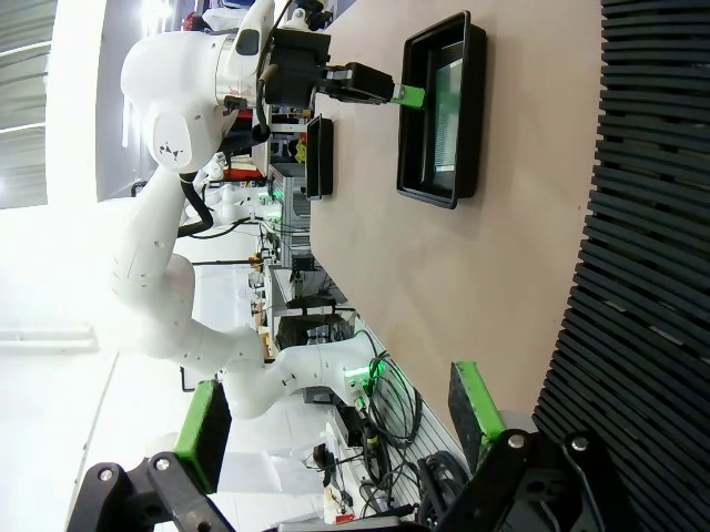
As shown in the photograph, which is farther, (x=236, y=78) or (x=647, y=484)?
(x=236, y=78)

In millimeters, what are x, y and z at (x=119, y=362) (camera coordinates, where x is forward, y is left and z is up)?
(3838, 2633, -983)

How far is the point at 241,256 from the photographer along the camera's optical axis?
3.11 meters

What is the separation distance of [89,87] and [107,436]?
3352 mm

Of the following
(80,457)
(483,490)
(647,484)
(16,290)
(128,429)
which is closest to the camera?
(483,490)

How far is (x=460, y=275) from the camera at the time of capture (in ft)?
1.33

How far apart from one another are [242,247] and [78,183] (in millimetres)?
2133

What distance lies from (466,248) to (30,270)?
4.88 meters

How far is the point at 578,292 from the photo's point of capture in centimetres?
23.2

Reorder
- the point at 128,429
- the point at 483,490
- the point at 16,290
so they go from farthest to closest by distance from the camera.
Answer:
the point at 16,290 > the point at 128,429 > the point at 483,490

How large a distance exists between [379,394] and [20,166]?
442.0cm

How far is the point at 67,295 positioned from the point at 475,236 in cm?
478.0

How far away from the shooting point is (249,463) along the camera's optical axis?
122.0cm

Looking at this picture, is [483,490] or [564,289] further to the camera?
[564,289]

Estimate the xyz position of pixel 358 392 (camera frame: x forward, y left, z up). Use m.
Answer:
(1.019, -0.004, -0.310)

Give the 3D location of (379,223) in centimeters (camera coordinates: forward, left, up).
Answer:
(60.8, -3.4, 7.7)

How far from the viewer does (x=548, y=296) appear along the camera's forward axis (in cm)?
28.7

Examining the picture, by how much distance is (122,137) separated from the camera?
4.29m

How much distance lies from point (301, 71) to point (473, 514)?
0.41 m

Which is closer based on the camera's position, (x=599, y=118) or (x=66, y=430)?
(x=599, y=118)

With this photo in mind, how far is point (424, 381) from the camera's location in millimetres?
492

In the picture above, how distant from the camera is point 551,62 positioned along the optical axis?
253 millimetres

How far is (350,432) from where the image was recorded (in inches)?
44.78
